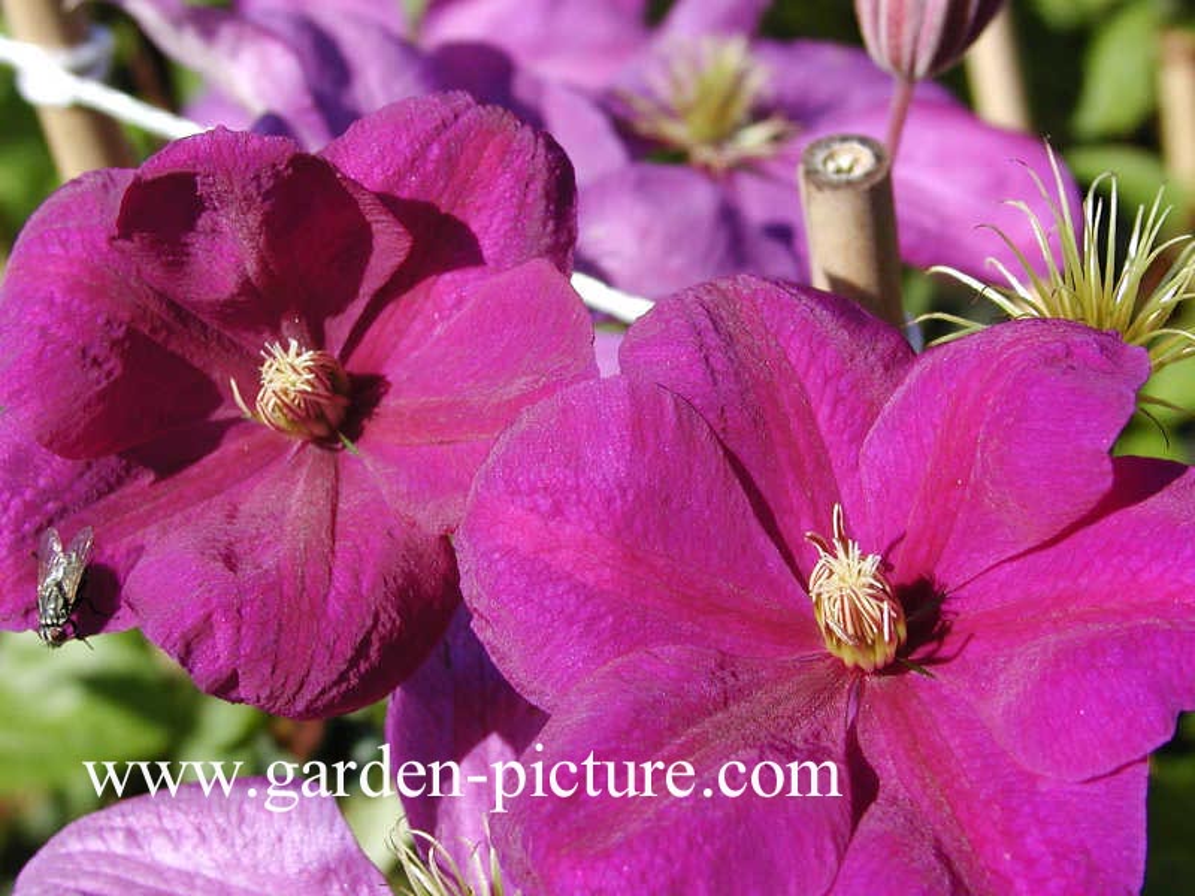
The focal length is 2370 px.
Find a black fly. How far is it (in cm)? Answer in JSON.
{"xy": [60, 583], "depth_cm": 27.6}
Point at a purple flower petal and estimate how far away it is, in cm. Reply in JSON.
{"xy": [620, 542], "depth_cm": 26.2}
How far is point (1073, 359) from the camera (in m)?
0.26
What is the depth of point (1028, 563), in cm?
26.5
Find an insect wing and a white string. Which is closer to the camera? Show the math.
Insect wing: pixel (76, 562), depth ≈ 27.9 cm
White string: pixel (610, 299), depth ≈ 31.8 cm
Depths: 27.9 < 31.8
Closer to the camera: insect wing
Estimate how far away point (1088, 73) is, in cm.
55.8
